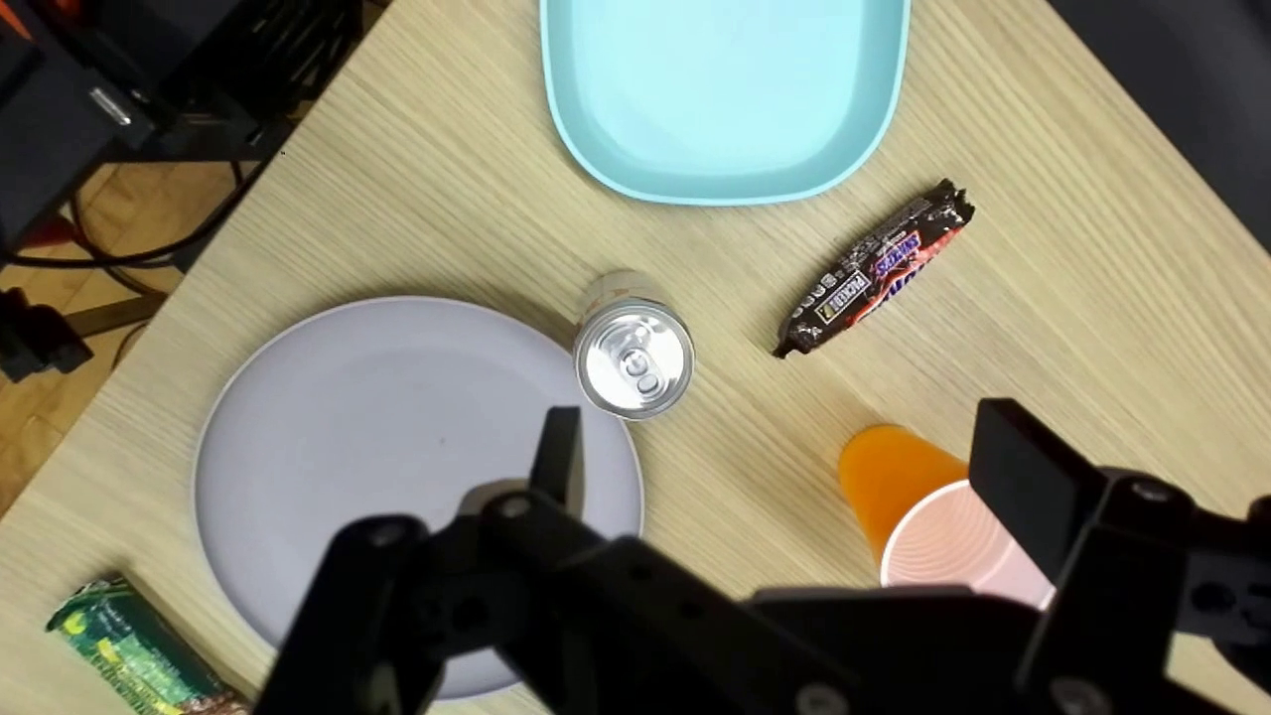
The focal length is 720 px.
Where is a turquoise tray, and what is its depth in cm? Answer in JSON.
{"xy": [721, 97], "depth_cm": 40.1}
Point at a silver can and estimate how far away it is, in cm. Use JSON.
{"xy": [633, 344], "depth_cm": 32.7}
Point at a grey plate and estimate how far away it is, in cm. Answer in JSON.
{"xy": [381, 410], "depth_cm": 42.9}
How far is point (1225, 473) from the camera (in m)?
0.487
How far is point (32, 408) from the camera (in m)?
1.154
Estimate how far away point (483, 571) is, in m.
0.104
